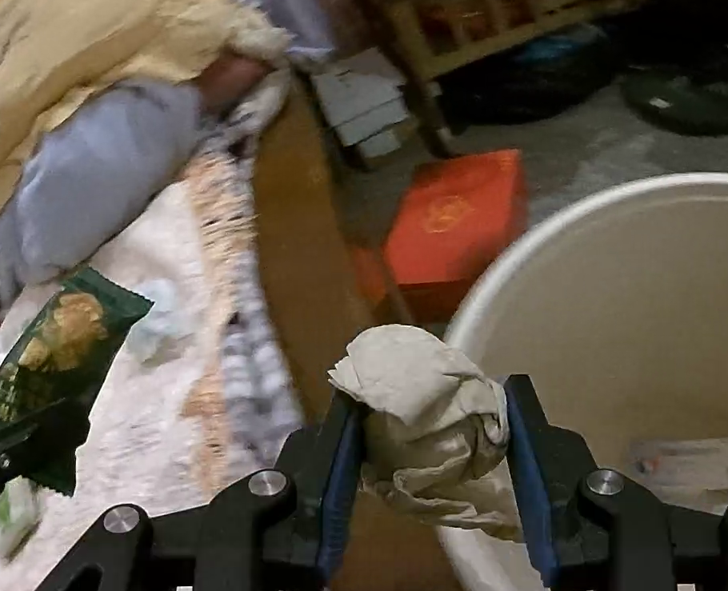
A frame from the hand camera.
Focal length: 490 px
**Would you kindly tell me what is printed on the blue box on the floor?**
The box is red, with a gold design.

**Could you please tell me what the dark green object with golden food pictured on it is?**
It looks like a snack packet.

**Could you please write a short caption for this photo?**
Tidying up a cluttered bedroom

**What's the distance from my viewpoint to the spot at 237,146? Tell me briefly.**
Close to 19.0 in.

